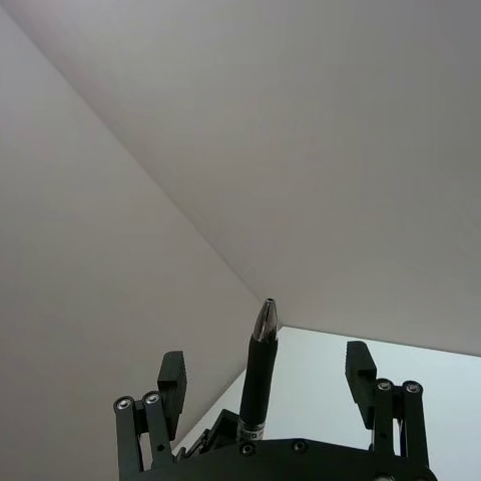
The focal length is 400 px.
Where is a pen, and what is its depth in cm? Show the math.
Position in the image: (256, 385)
Edge pixels: (247, 367), (273, 371)
Apparent size = √((273 - 247)² + (371 - 367)²) = 26 px
Real size ≈ 1.1 cm
Distance from the camera = focal length × real size / apparent size = 400 × 1.1 / 26 = 16.9 cm
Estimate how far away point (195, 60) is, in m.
0.42
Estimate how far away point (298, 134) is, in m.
0.40
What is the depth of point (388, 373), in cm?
53.5
